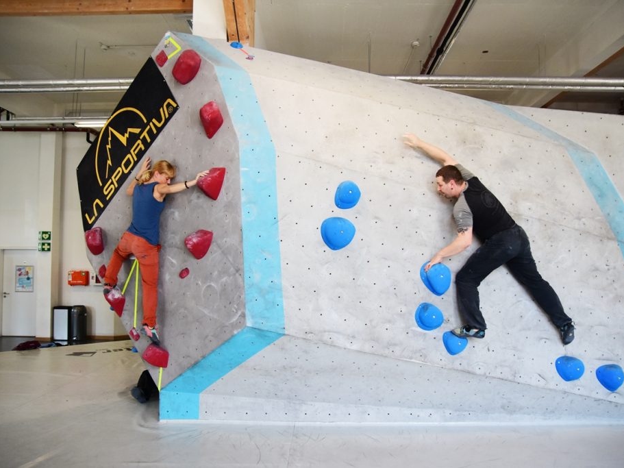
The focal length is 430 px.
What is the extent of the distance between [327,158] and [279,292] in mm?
1026

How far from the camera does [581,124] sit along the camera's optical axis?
384 centimetres

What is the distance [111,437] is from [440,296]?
261 cm

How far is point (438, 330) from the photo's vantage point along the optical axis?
3.24m

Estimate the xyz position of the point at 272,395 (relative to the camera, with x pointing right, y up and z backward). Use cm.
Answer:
(-31, -127, -338)

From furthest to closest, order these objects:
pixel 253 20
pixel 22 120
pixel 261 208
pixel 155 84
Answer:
1. pixel 22 120
2. pixel 253 20
3. pixel 155 84
4. pixel 261 208

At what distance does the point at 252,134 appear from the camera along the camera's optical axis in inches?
120

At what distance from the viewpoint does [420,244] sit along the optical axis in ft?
10.6

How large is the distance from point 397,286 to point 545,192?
4.86 feet

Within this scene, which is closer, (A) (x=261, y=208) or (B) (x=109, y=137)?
(A) (x=261, y=208)

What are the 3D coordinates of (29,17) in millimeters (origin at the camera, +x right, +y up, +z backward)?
(-4332, 3324, -6640)

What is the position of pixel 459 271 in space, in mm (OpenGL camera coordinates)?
(1126, -288, -3277)

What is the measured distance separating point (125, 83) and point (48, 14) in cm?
119

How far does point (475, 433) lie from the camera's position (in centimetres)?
321

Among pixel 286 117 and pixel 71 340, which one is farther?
pixel 71 340

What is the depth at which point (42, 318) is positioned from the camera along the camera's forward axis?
9499 millimetres

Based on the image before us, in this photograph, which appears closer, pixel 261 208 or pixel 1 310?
pixel 261 208

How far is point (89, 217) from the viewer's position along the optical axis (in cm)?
398

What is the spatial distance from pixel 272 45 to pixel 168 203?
4964mm

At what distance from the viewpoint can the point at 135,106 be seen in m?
3.64

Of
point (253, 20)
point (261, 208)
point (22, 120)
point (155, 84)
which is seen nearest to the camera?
point (261, 208)

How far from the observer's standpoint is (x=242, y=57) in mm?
3439

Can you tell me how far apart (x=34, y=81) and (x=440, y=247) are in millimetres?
6739
